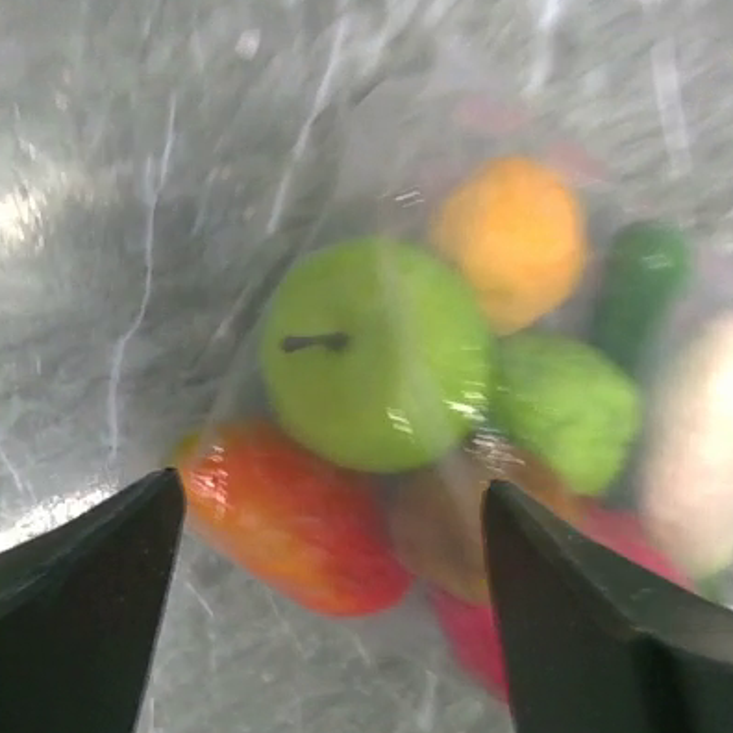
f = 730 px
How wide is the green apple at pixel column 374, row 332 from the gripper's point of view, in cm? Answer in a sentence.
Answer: The physical width of the green apple at pixel column 374, row 332 comes out to 7.4 cm.
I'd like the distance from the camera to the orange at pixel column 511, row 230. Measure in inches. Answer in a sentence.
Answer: The camera sees the orange at pixel column 511, row 230 at a depth of 9.8 in.
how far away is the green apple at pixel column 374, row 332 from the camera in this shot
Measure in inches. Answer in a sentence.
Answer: Relative to the camera, the green apple at pixel column 374, row 332 sits at a depth of 8.7 in.
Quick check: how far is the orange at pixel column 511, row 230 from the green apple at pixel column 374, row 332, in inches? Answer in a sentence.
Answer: Going straight from the orange at pixel column 511, row 230 to the green apple at pixel column 374, row 332 covers 2.6 in.
